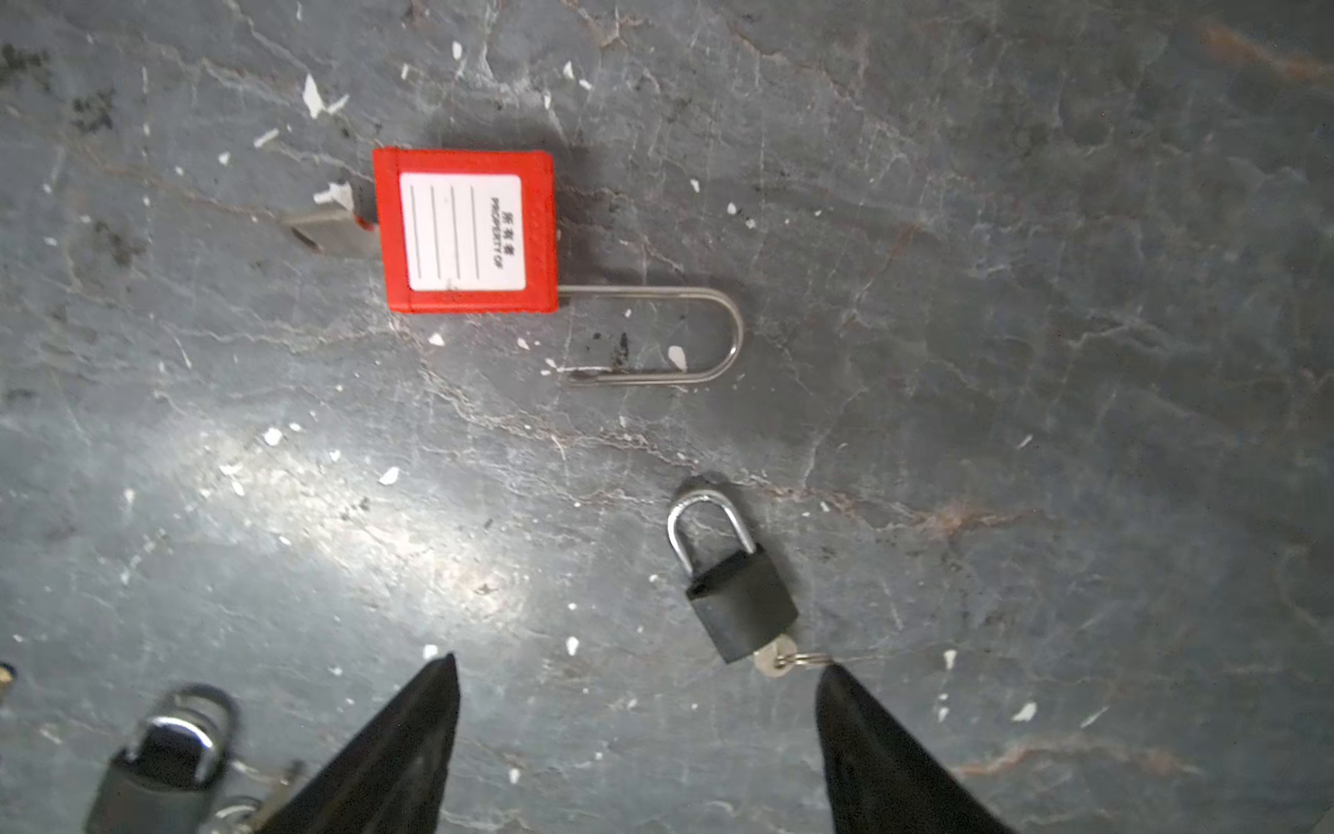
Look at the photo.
Please work out how wide the red padlock seen at column 467, row 231 is. Give it in inches. Reply in plain English.
Looks like 1.8 inches.
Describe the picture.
A gripper looks down on a grey marbled surface scattered with white flecks, where an open red padlock and two black padlocks lie with their keys.
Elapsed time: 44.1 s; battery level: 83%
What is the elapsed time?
44.1 s
Give me the range from the camera to the small black padlock seen at column 741, row 602. Give it in inches. Reply in plain English.
Close to 6.4 inches.
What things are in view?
There is a red padlock with a white label, two black padlocks, some keys, and two dark gripper fingers.
